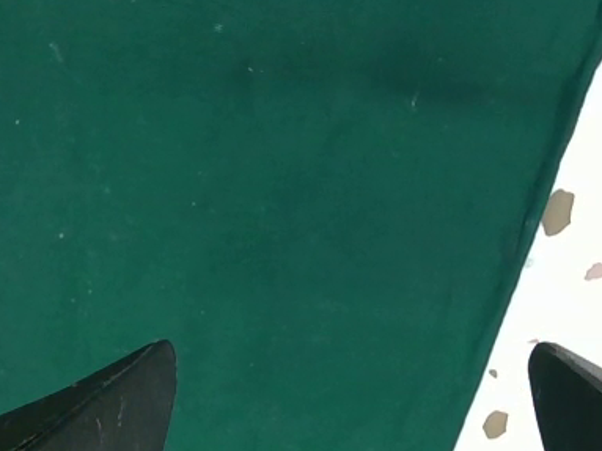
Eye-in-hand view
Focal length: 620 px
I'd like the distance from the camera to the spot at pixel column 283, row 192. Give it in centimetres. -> 24.5 centimetres
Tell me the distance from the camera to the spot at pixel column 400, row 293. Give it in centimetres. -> 26.0 centimetres
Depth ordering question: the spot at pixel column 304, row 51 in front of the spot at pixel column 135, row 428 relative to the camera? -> Nope
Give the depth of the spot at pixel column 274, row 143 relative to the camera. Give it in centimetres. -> 23.7 centimetres
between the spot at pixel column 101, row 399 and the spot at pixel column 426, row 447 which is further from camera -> The spot at pixel column 426, row 447
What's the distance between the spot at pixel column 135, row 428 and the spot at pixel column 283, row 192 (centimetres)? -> 13.6 centimetres
